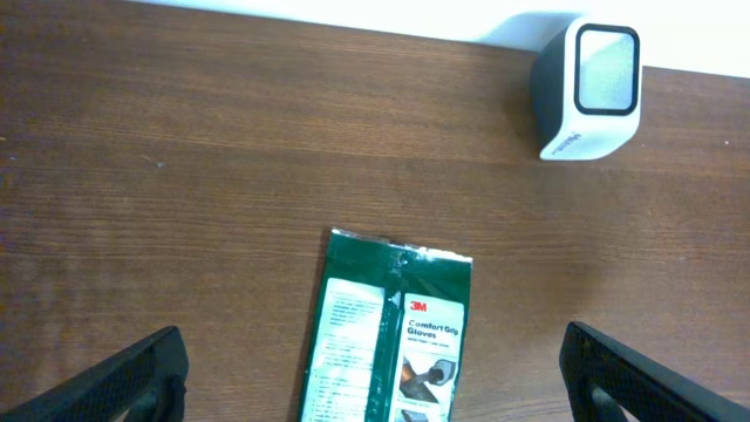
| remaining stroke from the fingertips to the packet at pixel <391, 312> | 0.196 m. |
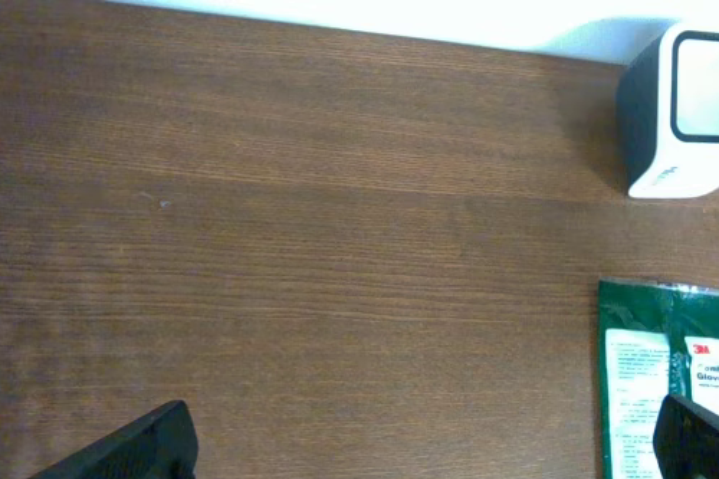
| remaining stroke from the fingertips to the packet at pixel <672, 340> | 0.248 m. |
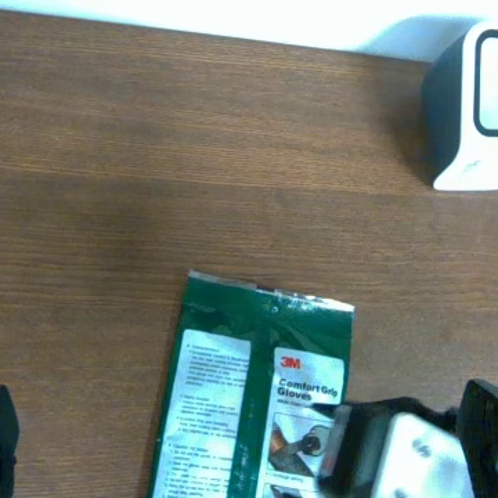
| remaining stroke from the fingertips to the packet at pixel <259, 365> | 0.199 m. |
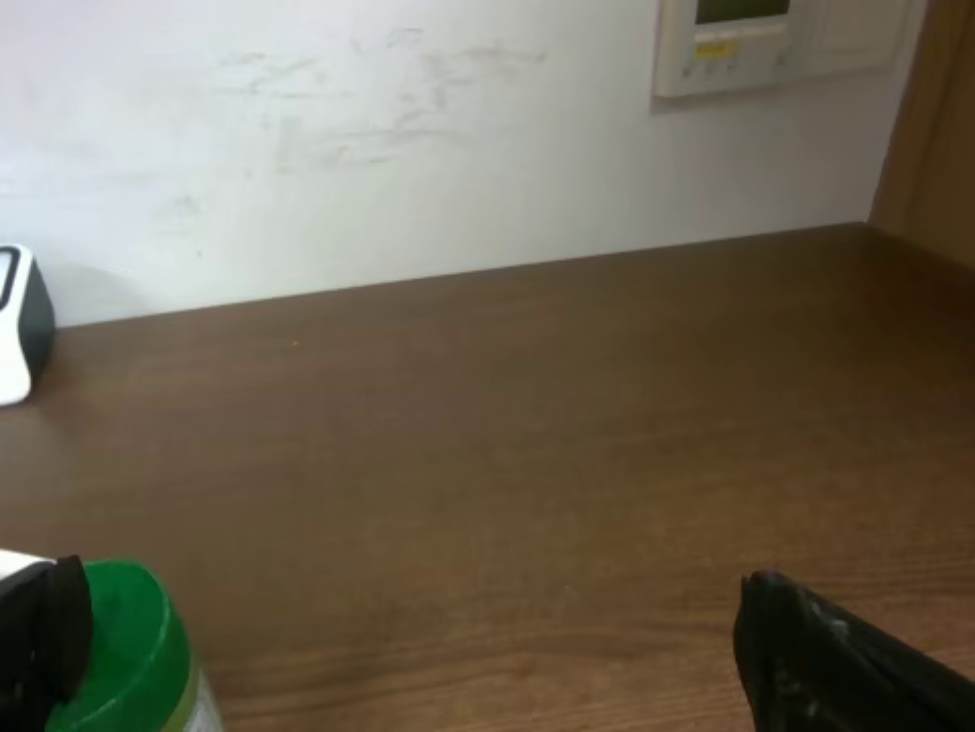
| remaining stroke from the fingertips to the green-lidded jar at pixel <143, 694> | 0.060 m. |
